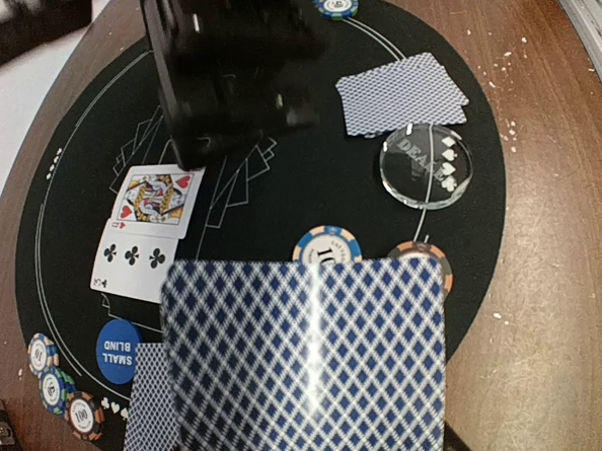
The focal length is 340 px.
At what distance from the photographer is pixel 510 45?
233 mm

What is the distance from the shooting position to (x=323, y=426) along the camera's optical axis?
6.0cm

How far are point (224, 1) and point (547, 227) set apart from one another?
0.210 metres

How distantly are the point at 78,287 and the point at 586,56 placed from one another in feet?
1.640

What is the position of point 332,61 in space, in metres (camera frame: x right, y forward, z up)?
(0.025, 0.263, 0.138)

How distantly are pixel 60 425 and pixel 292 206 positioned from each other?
275mm

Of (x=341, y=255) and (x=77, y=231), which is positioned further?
(x=77, y=231)

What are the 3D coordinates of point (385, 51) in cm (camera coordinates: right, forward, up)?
(6.9, 25.5, 14.7)

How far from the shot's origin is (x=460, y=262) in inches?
7.15

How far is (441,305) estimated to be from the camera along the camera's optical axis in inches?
2.63

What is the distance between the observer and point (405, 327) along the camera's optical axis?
0.213 ft

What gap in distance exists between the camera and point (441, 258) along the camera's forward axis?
0.173 m

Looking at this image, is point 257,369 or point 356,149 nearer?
point 257,369

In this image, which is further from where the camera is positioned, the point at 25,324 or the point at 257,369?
the point at 25,324

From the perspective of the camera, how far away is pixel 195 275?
62 millimetres

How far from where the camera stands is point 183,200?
0.247 m

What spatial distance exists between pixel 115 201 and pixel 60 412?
7.44 inches
